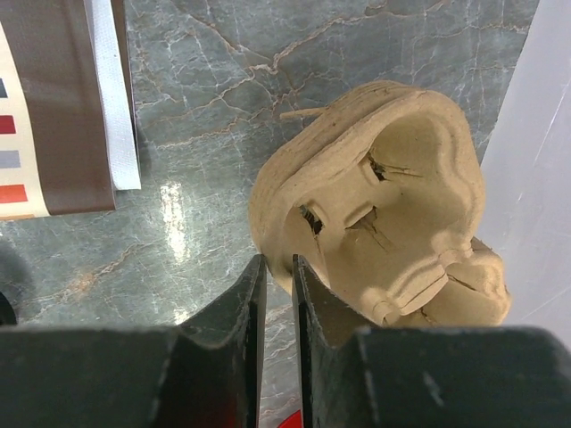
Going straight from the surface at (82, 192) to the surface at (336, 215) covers 125 millimeters.
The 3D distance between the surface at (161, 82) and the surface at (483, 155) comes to 223 millimeters.
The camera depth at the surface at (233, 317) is 84 millimeters.
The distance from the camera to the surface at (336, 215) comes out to 191 millimeters.
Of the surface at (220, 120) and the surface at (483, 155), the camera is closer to the surface at (220, 120).
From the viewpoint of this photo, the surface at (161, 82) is 156 millimeters away.
